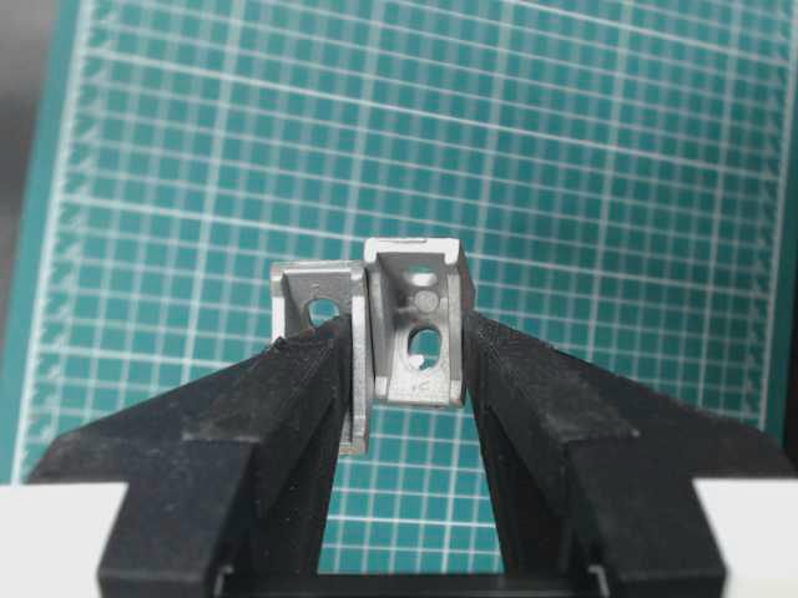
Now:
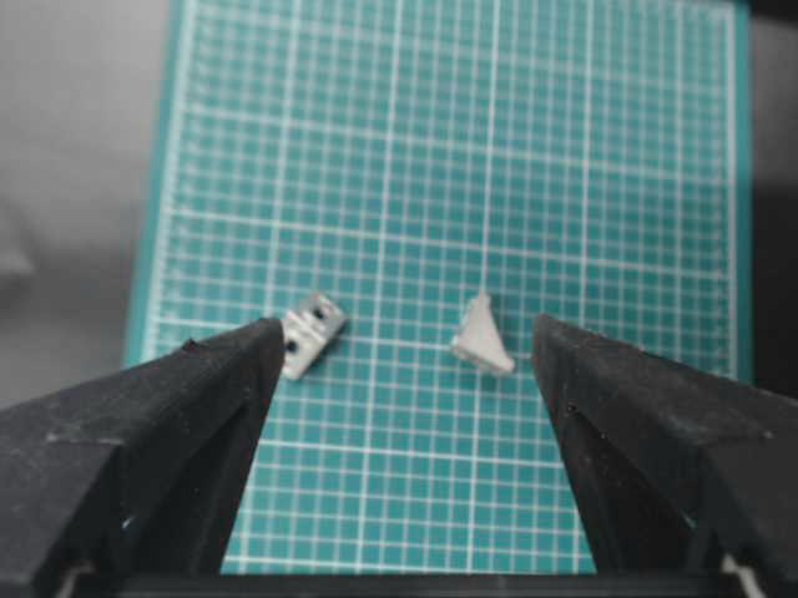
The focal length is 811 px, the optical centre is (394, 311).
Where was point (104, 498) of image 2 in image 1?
on the gripper
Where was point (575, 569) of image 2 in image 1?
hidden
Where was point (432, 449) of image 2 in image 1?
hidden
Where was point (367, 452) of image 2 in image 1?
hidden
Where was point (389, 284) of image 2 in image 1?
[368, 164]
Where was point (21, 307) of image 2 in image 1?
out of view
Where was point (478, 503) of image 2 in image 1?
[464, 440]
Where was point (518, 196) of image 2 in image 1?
[535, 57]
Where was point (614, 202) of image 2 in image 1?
[652, 72]
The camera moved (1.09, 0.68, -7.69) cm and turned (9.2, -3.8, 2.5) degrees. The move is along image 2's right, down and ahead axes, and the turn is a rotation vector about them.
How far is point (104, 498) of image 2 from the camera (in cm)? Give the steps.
Match in image 1: it moves with the camera, so can't triangulate
Depth by eye ≈ 8.4 cm
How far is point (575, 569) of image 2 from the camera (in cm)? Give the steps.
Match in image 1: hidden, so can't triangulate
Depth by eye ≈ 36.0 cm
